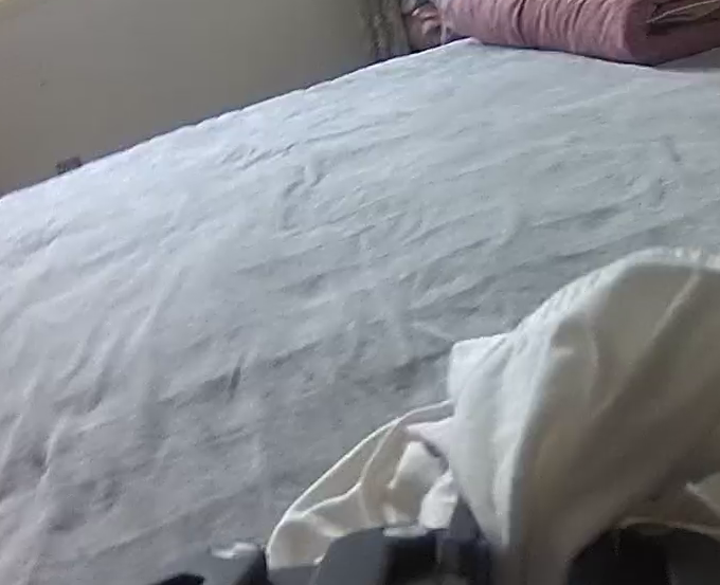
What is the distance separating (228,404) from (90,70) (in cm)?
224.1

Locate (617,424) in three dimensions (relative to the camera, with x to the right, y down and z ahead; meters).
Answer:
(0.036, 0.019, 0.106)

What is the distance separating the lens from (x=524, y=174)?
0.66 m

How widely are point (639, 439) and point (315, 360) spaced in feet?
1.16

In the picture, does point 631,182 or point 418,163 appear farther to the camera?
point 418,163

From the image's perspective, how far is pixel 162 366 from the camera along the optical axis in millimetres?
504

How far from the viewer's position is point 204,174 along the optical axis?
103.2 cm

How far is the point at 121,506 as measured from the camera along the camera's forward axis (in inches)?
14.46

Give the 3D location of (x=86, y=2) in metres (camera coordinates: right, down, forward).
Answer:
(-0.910, -0.911, 2.320)

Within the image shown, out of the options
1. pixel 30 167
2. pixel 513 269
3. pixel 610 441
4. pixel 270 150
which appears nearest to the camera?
pixel 610 441

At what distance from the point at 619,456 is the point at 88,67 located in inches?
100.73

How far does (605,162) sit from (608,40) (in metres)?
0.45

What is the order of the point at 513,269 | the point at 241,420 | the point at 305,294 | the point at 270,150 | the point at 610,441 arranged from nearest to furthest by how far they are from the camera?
the point at 610,441
the point at 241,420
the point at 513,269
the point at 305,294
the point at 270,150

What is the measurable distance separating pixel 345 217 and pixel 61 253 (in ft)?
1.28

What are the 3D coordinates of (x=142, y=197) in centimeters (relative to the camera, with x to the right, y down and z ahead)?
(-29.0, -12.4, 101.4)

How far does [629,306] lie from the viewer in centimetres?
11.2

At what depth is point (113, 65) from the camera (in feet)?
7.83

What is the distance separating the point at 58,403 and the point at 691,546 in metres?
0.47

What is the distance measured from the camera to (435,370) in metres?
0.41

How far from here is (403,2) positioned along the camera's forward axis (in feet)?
7.47

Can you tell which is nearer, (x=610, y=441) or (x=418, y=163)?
(x=610, y=441)

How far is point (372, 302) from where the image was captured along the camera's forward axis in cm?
50.5

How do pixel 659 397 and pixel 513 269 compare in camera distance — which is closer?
pixel 659 397
